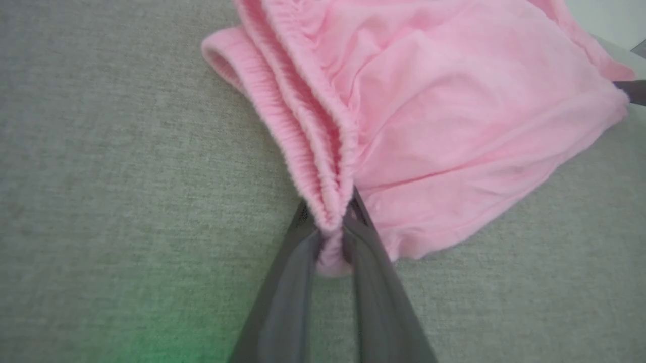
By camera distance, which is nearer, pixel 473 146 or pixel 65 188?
pixel 65 188

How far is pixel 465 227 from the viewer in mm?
115

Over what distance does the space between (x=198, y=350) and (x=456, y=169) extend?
0.129m

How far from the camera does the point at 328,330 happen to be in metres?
0.083

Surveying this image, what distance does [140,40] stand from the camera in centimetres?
11.1

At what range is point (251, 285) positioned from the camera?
83 mm

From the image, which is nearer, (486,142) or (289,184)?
(289,184)

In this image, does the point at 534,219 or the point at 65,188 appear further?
the point at 534,219

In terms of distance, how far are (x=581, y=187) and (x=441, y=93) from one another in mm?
103

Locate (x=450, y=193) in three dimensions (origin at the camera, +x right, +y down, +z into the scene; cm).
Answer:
(6.4, 1.1, 12.0)

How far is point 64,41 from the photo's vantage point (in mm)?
104

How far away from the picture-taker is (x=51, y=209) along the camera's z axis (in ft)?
0.258

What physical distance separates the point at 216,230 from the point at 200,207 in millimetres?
10

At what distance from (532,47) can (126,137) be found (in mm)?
235

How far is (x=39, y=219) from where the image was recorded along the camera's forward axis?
0.252 feet

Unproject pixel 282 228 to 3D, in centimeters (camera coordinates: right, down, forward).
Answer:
(-1.3, 2.1, 9.1)

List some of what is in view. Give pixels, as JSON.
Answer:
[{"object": "gathered waistband", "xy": [303, 146]}]

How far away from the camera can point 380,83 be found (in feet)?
0.387
